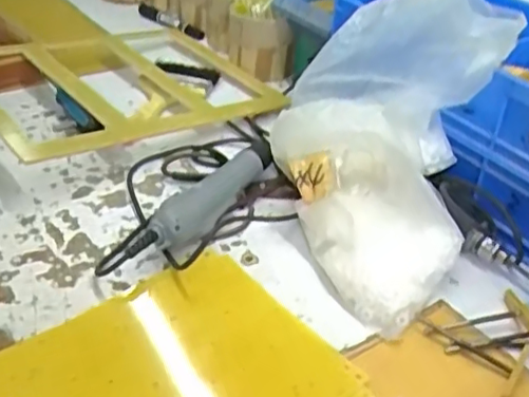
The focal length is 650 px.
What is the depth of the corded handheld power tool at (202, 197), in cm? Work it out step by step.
Edges: (152, 241), (270, 163)
Real size across the line of sight: about 14.0 cm
Apparent size = sqrt((270 - 152)^2 + (241 - 163)^2) = 141 px
Depth = focal length * real size / apparent size = 650 * 14.0 / 141 = 64.5 cm
